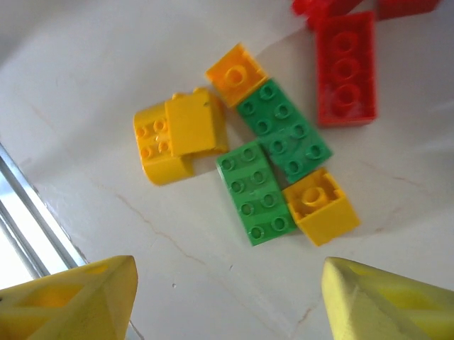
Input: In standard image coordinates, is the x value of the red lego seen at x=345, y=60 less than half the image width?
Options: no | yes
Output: no
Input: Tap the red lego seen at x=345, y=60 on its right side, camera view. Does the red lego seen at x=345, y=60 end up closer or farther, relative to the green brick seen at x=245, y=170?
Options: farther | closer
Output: closer
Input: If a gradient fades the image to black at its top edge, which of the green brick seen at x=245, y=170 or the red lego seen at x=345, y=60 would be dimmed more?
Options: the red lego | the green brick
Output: the red lego
